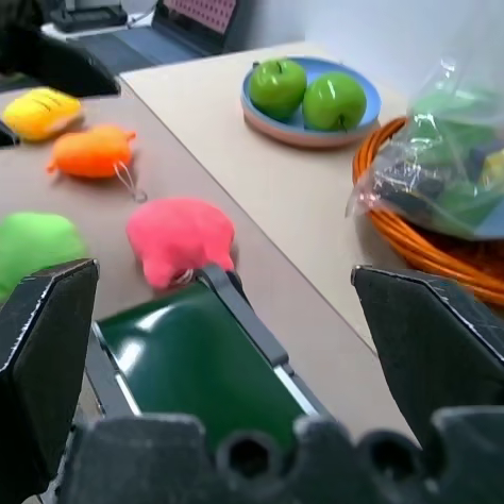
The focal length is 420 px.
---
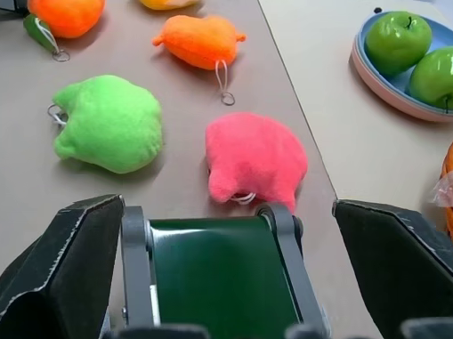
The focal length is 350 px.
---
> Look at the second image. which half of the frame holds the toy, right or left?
Left.
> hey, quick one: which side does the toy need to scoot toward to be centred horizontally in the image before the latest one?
Right.
